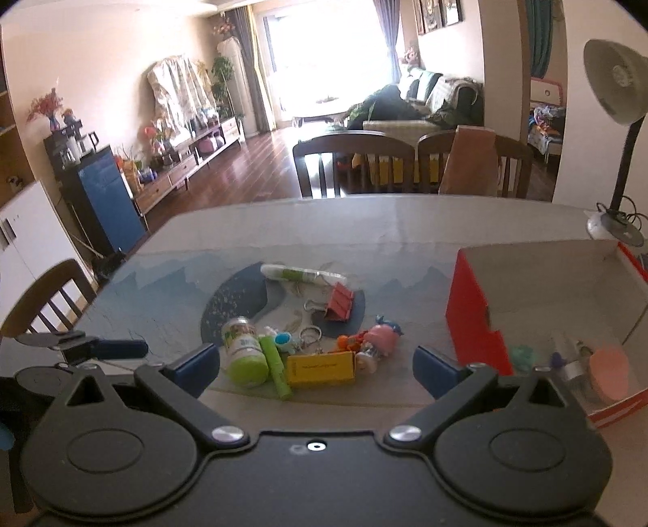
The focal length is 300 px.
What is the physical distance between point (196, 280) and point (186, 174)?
2.894 m

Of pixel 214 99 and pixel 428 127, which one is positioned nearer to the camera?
pixel 428 127

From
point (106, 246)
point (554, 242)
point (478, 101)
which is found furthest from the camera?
point (106, 246)

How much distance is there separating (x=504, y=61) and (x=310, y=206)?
1803 mm

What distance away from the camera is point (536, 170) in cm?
231.5

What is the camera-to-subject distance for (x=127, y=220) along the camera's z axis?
6.805 ft

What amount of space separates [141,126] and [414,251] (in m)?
3.186

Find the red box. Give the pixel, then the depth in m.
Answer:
[474,324], 0.260 m

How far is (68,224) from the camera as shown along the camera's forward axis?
1.705 metres

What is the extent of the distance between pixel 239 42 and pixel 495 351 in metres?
4.873

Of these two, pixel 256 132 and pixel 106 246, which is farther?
pixel 256 132

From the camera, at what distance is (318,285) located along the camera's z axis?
0.445 m

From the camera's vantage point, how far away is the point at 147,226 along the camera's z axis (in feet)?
7.825

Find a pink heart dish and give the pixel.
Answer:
[610, 373]

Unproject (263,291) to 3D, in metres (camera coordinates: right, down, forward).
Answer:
(-0.083, 0.019, 0.455)

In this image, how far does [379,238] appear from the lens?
51.1 centimetres

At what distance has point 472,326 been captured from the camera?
265 millimetres

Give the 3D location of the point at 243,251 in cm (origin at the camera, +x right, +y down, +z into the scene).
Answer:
(-13.9, -5.0, 54.7)

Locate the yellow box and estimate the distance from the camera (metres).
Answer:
[322, 367], 0.300 metres

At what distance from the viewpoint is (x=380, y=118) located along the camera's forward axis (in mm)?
1860
